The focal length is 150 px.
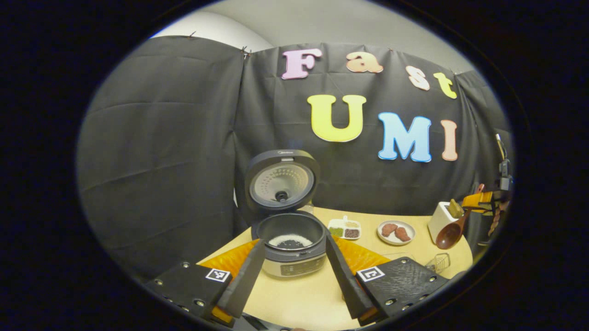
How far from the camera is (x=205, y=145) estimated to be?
79.4cm

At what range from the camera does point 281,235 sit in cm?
49.5

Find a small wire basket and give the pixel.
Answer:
(437, 263)

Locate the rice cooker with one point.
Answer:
[290, 248]

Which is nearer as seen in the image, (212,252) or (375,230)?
(375,230)

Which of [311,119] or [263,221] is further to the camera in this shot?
[311,119]

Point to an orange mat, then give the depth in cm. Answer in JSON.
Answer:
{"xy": [359, 257], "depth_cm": 8.8}

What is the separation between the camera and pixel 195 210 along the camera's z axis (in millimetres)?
719

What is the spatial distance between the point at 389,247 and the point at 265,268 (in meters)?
0.517

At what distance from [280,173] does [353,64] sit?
943mm

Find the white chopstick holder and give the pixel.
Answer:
(439,220)

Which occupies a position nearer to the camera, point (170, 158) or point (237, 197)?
point (170, 158)

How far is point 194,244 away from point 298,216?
0.772 m

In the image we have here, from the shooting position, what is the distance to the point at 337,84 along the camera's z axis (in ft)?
2.475

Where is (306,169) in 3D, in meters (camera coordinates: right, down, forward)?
(0.037, 0.003, 0.461)

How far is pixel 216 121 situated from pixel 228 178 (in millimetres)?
458

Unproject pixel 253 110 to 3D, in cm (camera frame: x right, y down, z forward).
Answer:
(-29.5, -47.1, 93.6)

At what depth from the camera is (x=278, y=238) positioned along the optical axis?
0.483 meters

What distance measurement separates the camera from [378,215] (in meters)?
0.742

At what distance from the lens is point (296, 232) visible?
0.507 meters

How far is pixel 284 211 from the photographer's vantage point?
20.84 inches
